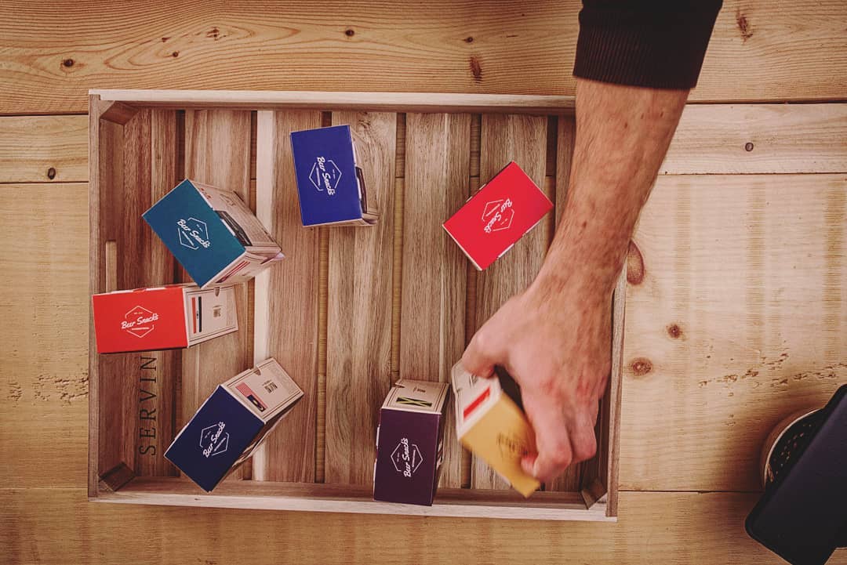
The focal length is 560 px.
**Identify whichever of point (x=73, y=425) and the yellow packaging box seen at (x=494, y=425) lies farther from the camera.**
point (x=73, y=425)

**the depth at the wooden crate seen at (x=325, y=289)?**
0.514 meters

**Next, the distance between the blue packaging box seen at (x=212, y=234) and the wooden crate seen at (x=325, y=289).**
0.119 meters

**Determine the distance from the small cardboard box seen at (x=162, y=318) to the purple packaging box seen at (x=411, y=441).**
0.216 meters

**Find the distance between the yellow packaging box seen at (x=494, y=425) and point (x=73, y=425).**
0.435 meters

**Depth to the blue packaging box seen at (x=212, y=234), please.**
0.429 meters

